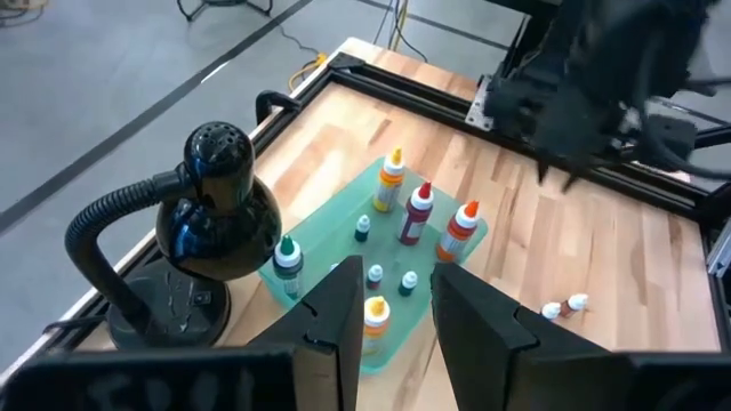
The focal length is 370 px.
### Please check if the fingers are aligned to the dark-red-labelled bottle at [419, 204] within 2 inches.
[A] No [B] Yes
[A] No

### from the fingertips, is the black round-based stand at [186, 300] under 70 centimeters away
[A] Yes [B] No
[A] Yes

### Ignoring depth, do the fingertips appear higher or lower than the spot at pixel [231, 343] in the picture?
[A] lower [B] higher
[B] higher

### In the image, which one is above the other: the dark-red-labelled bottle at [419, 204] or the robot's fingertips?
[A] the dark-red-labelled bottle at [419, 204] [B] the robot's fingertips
[A] the dark-red-labelled bottle at [419, 204]

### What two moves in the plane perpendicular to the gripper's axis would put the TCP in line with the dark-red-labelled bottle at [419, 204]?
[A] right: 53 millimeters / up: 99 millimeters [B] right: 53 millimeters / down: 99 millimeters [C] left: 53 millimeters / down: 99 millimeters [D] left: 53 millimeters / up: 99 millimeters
[B] right: 53 millimeters / down: 99 millimeters

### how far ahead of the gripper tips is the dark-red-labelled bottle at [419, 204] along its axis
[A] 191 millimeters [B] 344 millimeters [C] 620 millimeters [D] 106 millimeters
[B] 344 millimeters

